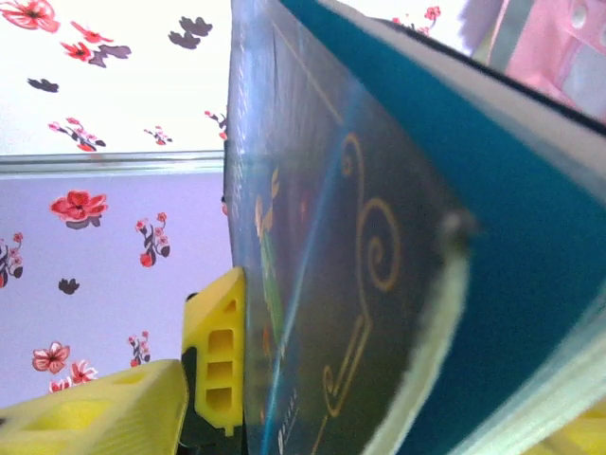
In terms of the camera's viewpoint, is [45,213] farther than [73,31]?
Yes

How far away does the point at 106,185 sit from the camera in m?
0.785

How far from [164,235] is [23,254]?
27.2 cm

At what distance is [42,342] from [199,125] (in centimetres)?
49.6

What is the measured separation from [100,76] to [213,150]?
0.256 metres

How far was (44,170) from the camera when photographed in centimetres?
77.5

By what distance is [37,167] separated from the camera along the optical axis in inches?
30.38

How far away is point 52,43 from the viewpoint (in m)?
0.502

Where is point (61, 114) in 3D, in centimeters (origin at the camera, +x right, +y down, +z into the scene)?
(-43.5, -20.2, 64.9)

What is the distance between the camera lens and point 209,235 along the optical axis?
767 millimetres

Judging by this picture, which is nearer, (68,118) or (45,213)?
(68,118)

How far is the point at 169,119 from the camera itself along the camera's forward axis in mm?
679

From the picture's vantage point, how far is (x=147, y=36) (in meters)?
0.497

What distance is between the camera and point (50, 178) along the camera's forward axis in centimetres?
77.9

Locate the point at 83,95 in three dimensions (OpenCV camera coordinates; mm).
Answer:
(-368, -220, 606)

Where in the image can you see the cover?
[379, 238]

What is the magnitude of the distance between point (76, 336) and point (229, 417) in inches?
26.79

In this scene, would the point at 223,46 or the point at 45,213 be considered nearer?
the point at 223,46
